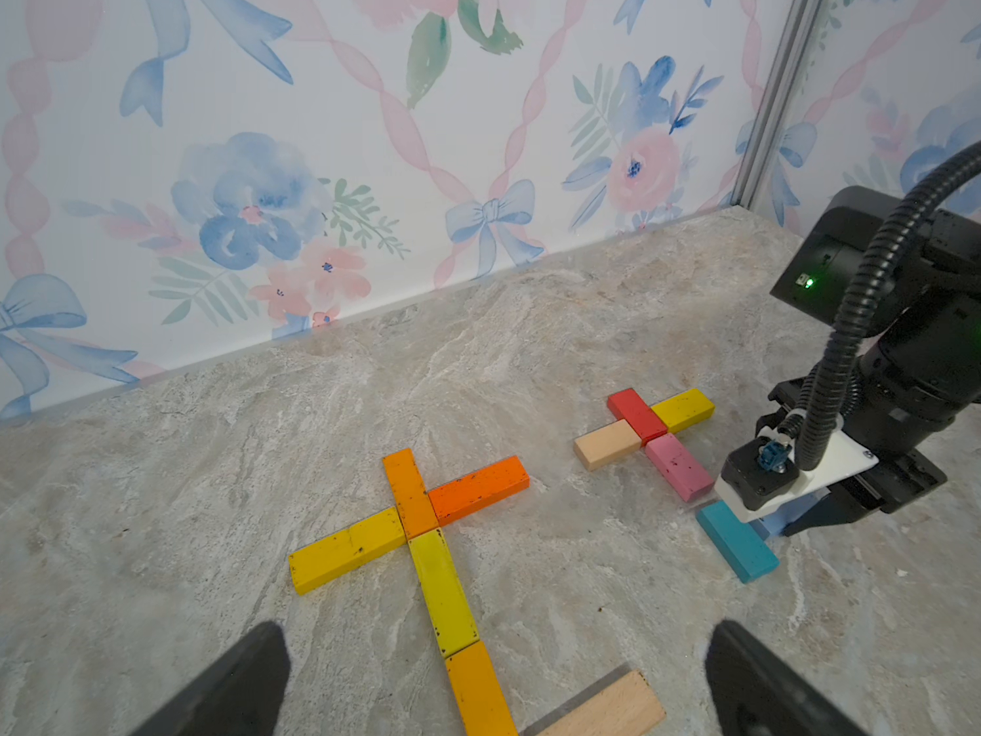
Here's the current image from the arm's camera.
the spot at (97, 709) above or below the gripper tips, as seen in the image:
Below
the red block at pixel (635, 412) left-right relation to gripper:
Right
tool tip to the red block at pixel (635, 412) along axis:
32.7 cm
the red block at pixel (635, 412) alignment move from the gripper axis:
13.8 cm right / 13.8 cm down
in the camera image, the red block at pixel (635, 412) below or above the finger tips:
Above
